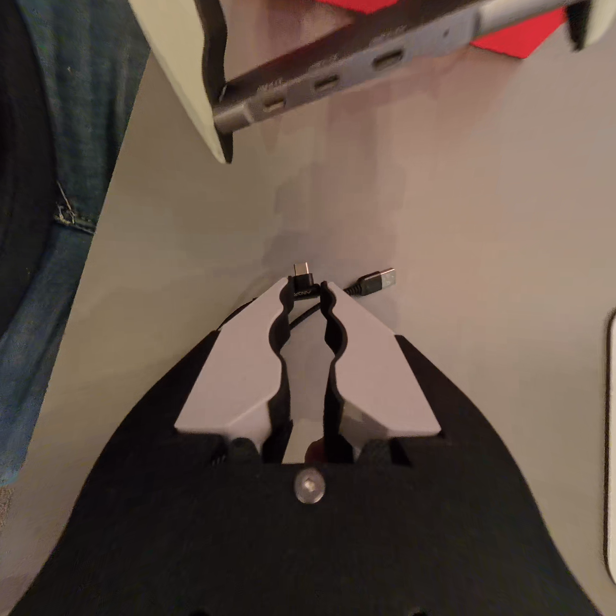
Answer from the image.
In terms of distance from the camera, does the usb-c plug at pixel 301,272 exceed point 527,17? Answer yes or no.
yes
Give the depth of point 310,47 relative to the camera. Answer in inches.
3.3
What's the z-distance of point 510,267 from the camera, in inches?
8.4
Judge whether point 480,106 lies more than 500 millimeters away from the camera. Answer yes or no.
no
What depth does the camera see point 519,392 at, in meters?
0.203
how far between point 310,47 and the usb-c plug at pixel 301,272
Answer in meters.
0.092
